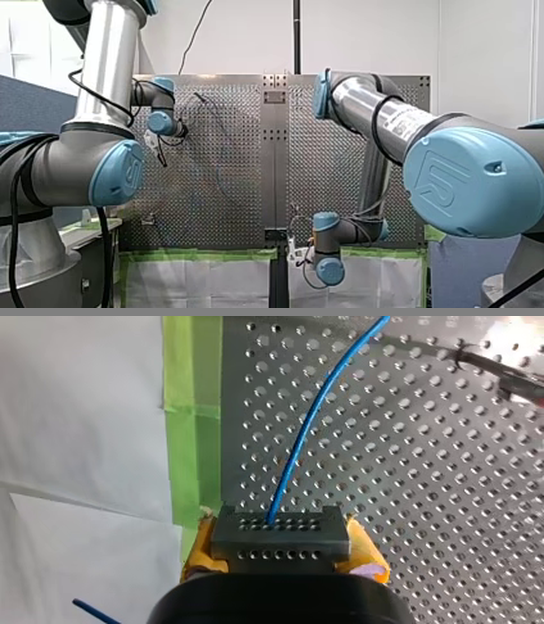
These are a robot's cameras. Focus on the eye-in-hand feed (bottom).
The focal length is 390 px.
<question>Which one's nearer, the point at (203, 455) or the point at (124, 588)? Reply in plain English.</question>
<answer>The point at (203, 455) is closest.</answer>
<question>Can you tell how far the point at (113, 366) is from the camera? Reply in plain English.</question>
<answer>I'd say 33.6 centimetres.</answer>
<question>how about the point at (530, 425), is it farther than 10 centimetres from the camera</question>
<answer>yes</answer>
